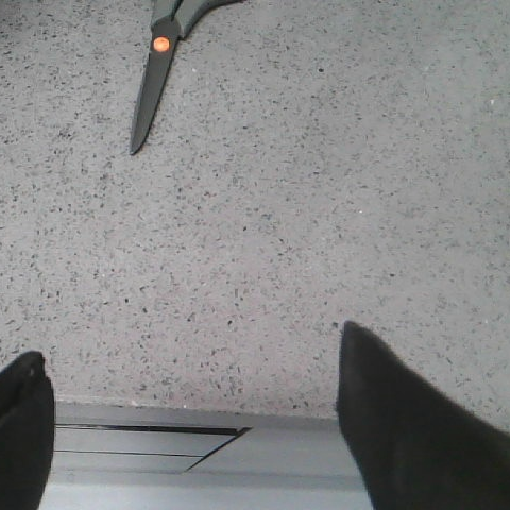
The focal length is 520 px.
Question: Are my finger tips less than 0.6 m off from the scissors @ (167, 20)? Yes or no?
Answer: yes

